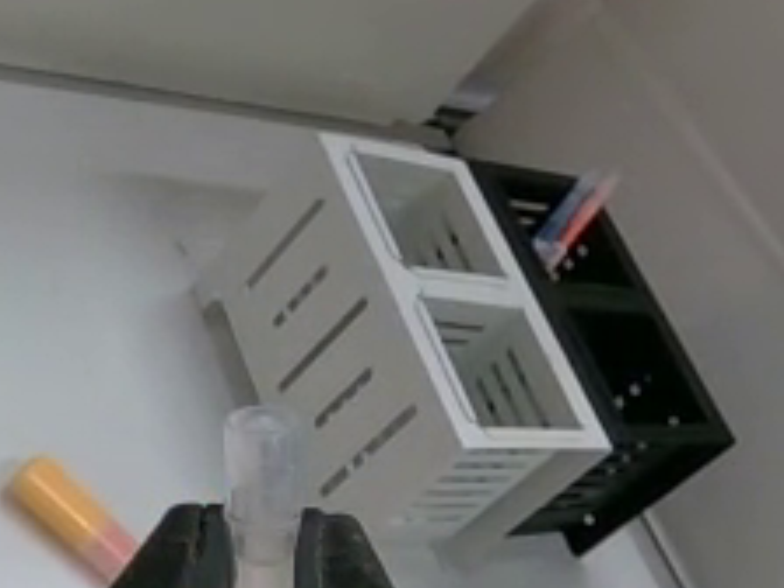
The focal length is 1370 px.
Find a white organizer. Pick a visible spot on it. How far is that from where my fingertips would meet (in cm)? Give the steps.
Where the fingertips would meet: at (271, 537), depth ≈ 14.9 cm
White organizer: at (372, 295), depth ≈ 65.7 cm
Forward = object depth − fingertip depth = 65.7 − 14.9 = 50.8 cm
Right of the fingertips ≈ 2.9 cm
Down from the fingertips ≈ -6.0 cm
Total distance = √(forward² + right² + down²) = √(50.8² + 2.9² + (-6.0)²) = 51.2 cm
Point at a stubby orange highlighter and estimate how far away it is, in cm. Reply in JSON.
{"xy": [54, 498], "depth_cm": 60.8}
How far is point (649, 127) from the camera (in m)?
0.978
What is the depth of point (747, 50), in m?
0.911
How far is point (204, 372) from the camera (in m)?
0.735
